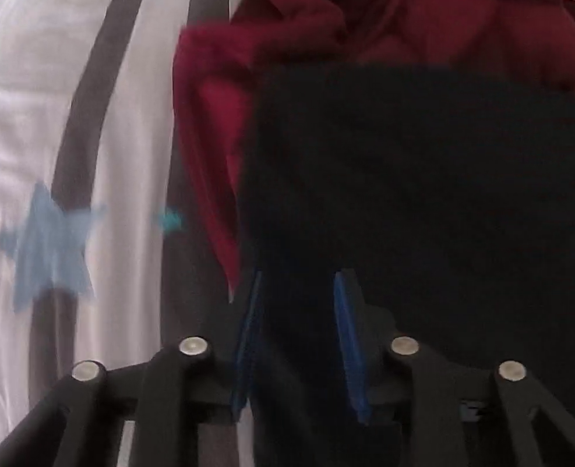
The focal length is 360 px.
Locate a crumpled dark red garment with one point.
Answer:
[426, 0]

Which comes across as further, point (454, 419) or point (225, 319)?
point (225, 319)

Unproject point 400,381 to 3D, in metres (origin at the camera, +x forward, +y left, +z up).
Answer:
(0.076, -0.026, -0.035)

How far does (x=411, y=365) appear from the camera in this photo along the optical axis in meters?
0.07

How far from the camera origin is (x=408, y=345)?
3.22 inches

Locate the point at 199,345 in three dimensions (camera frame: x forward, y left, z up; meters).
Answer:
(0.081, 0.021, -0.027)

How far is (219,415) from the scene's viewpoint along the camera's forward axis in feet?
0.24

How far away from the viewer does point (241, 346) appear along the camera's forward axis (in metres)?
0.08

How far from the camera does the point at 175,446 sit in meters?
0.05

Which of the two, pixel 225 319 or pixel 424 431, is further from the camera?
pixel 225 319

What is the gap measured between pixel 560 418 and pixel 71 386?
0.10m

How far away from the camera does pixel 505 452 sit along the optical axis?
51 mm

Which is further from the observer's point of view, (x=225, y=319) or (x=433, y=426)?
(x=225, y=319)

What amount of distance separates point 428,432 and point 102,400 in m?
0.07

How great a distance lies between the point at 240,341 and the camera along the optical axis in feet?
0.28

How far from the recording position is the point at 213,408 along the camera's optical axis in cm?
7.2

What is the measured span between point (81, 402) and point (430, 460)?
0.225 feet

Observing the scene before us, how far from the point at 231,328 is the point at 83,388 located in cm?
4.1
